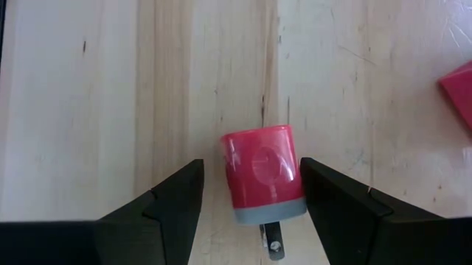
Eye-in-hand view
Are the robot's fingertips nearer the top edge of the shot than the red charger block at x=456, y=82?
no
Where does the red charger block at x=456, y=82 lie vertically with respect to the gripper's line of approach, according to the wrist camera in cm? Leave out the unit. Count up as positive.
3.9
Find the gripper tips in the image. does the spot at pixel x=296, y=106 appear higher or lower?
higher
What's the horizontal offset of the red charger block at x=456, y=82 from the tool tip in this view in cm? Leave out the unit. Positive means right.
8.9
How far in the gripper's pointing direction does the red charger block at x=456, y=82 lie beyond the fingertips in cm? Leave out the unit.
1.3
